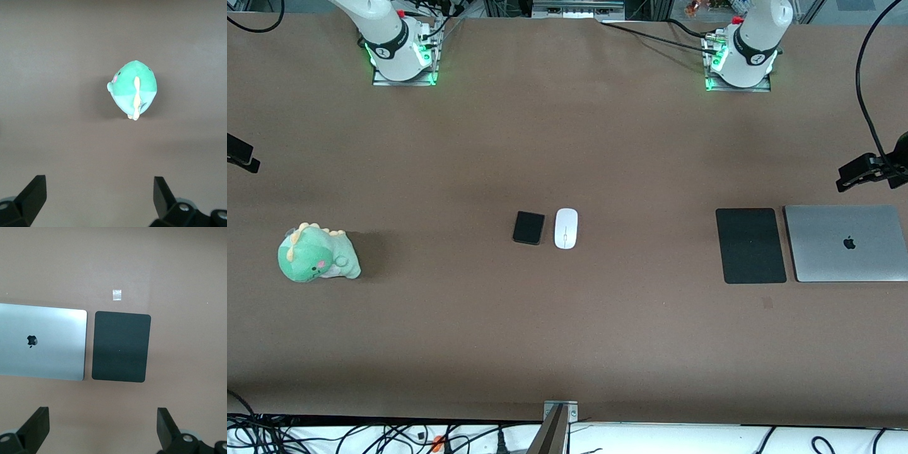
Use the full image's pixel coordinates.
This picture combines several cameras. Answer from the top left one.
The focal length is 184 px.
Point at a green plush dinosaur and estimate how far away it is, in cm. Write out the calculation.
Position in the image: (133, 90)
Endpoints: (117, 106), (151, 70)
Size in the image = sqrt((151 - 117)^2 + (106 - 70)^2) = 50 px
True size ≈ 11.5 cm
Distance from the camera = focal length * true size / size in the image = 184 * 11.5 / 50 = 42.3 cm
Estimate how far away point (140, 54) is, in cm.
55.3
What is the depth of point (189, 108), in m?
0.574
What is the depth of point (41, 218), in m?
0.651
